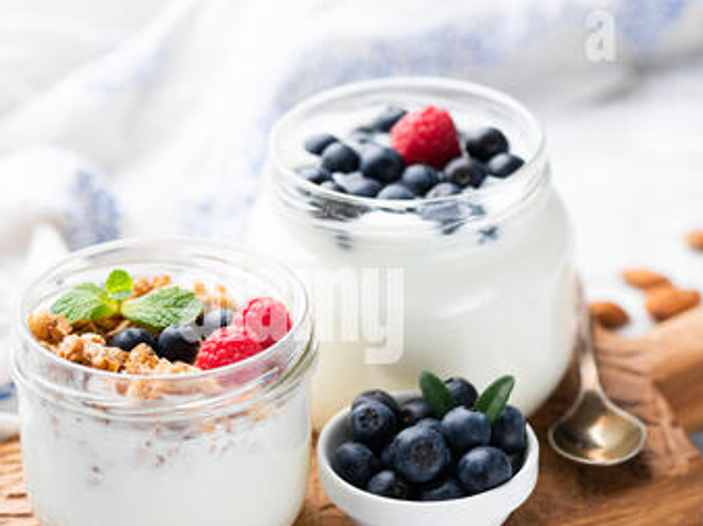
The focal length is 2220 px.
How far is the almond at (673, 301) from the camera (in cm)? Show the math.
Edges: (647, 312), (698, 291)
True span parallel to the image plane ≈ 2.1 cm
Span in the image = √((698 - 647)² + (312 - 291)²) = 55 px
Distance from the camera = focal length × true span / span in the image = 2220 × 2.1 / 55 = 84.8 cm
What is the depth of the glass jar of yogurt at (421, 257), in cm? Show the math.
Edges: (413, 78), (413, 391)
True span parallel to the image plane ≈ 9.7 cm
Span in the image = 391 - 78 = 313 px
Distance from the camera = focal length × true span / span in the image = 2220 × 9.7 / 313 = 68.8 cm
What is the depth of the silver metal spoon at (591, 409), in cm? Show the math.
Edges: (581, 308), (646, 442)
True span parallel to the image plane ≈ 4.8 cm
Span in the image = √((646 - 581)² + (442 - 308)²) = 149 px
Distance from the camera = focal length × true span / span in the image = 2220 × 4.8 / 149 = 71.5 cm
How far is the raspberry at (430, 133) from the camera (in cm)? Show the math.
Edges: (389, 137), (459, 137)
True span parallel to the image plane ≈ 2.2 cm
Span in the image = 459 - 389 = 70 px
Distance from the camera = focal length × true span / span in the image = 2220 × 2.2 / 70 = 69.8 cm
